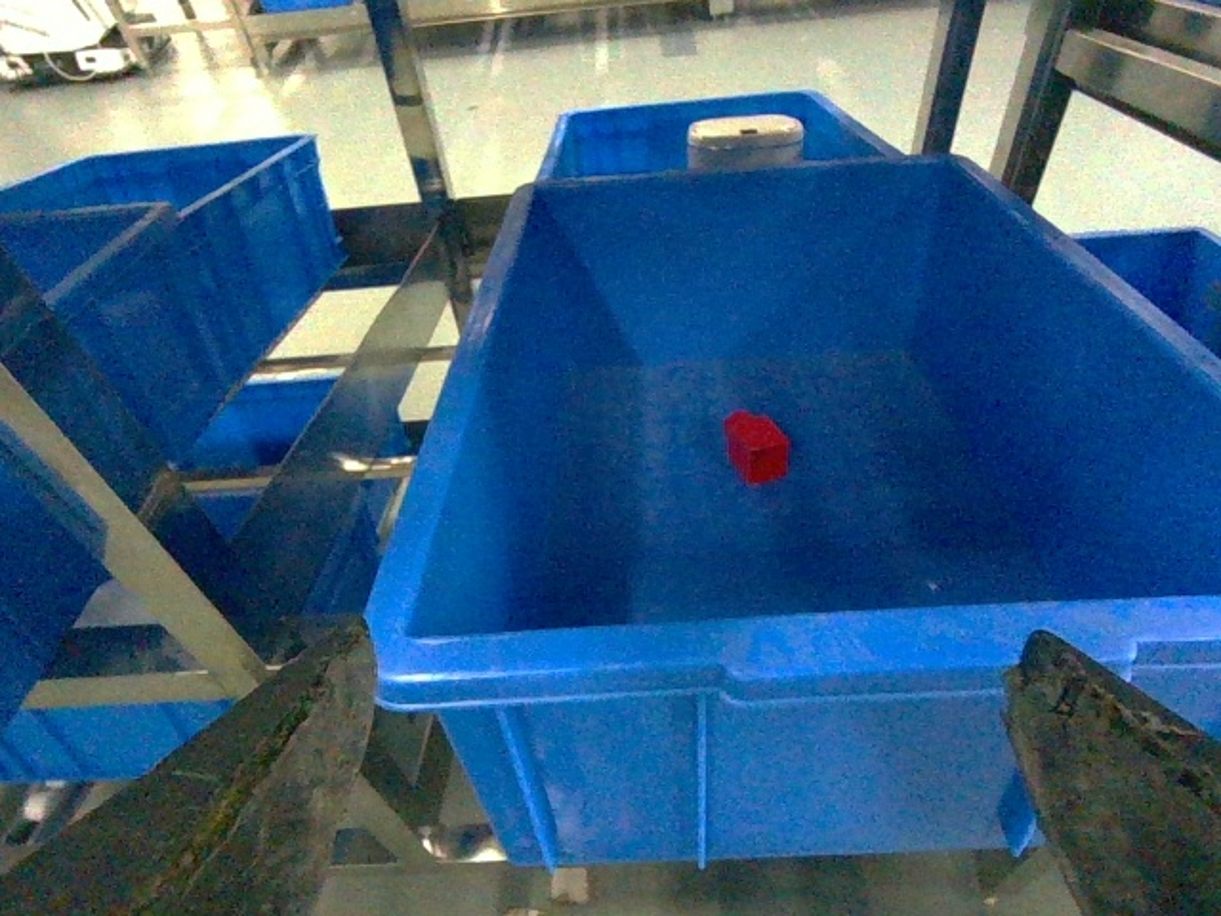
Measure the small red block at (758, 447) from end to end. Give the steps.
Actual size ≈ 5.2 cm
Opposite edges: (750, 415), (767, 482)
Size in the image = √((767 - 750)² + (482 - 415)²) = 69 px
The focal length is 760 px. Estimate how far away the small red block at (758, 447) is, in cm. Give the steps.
Depth = focal length × actual size / size in the image = 760 × 5.2 / 69 = 57.3 cm
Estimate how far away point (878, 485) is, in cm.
55.0
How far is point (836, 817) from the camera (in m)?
0.313
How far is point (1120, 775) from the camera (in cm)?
7.9
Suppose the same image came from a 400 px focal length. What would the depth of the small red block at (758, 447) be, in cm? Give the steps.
Depth = focal length × actual size / size in the image = 400 × 5.2 / 69 = 30.1 cm
